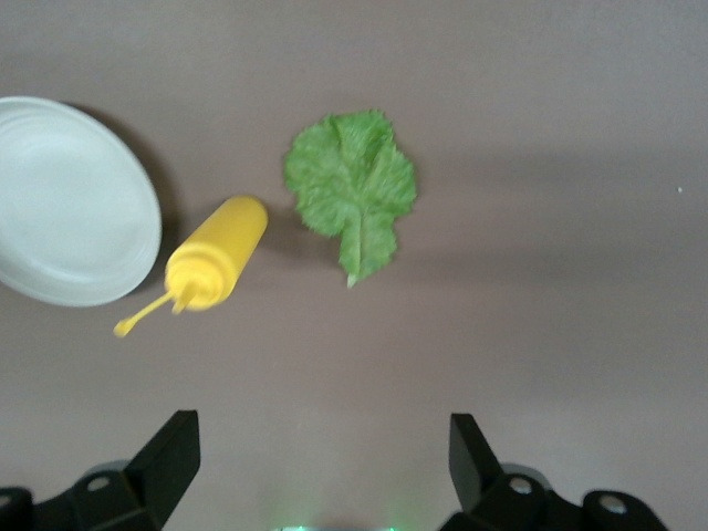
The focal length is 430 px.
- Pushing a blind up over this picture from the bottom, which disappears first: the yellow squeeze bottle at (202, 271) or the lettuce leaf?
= the yellow squeeze bottle
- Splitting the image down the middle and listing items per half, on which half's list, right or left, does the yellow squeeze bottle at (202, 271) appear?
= left
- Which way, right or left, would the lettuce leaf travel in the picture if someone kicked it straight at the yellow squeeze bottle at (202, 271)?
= left
